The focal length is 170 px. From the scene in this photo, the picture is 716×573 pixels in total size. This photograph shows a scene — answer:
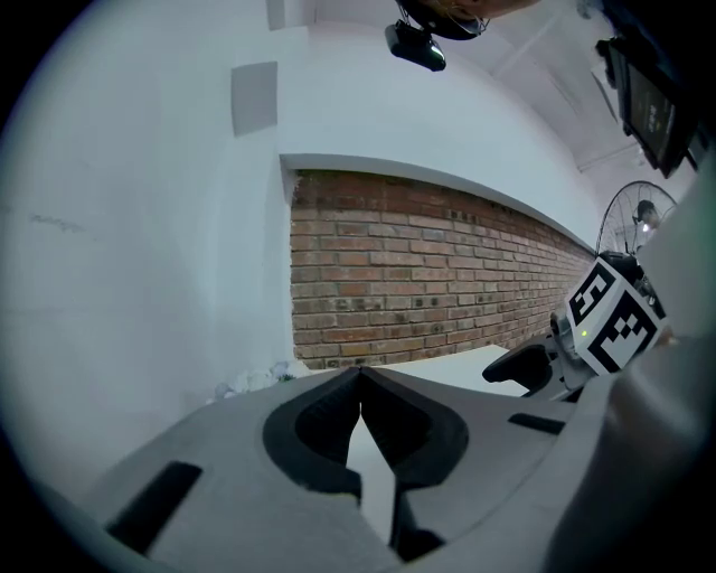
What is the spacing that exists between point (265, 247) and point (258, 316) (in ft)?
0.593

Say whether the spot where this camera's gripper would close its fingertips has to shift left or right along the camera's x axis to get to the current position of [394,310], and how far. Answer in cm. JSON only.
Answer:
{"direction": "right", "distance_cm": 13.3}

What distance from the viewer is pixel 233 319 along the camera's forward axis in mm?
373

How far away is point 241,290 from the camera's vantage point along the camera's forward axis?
380mm

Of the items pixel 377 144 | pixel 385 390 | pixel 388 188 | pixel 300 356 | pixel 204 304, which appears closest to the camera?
pixel 385 390

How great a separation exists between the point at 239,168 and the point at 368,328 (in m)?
0.690

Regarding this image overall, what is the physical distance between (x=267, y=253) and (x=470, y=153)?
916 millimetres

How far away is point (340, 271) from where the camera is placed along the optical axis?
62.6 centimetres

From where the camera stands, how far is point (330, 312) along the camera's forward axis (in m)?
0.618

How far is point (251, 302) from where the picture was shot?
38.6cm

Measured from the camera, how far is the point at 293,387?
7.6cm

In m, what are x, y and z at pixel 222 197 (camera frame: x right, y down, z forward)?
(-0.377, -0.235, 0.359)

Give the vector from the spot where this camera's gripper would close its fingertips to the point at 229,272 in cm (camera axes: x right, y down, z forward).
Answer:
(-34.1, -7.9, 26.2)

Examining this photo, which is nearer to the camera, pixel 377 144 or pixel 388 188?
pixel 377 144

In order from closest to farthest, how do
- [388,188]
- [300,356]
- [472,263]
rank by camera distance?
1. [300,356]
2. [388,188]
3. [472,263]

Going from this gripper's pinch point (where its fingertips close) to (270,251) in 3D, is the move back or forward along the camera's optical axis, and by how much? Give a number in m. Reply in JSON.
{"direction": "forward", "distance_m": 0.335}

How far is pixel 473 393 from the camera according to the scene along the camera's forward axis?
0.064m

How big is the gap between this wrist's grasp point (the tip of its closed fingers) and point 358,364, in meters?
0.589

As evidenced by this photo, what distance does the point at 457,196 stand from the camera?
2.379ft

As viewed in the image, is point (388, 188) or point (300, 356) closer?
point (300, 356)

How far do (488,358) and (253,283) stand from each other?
2.372ft

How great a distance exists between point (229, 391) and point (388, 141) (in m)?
0.798

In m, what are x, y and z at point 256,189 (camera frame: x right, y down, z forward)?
(-0.279, -0.254, 0.385)

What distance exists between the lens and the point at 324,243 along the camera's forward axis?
0.618m

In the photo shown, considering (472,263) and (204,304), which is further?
(472,263)

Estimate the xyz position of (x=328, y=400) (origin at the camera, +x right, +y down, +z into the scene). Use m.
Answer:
(-0.015, 0.057, 0.072)

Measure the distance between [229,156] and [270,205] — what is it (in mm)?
215
